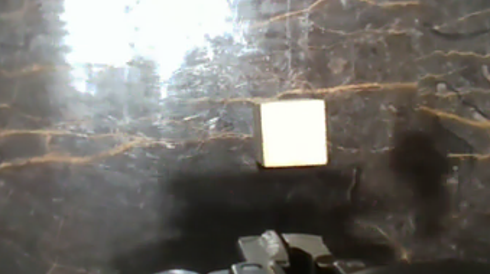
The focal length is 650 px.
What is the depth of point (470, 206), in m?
0.332
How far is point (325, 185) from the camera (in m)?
0.332
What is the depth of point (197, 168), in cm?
33.2
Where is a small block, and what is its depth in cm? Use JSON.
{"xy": [291, 121], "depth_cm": 30.4}
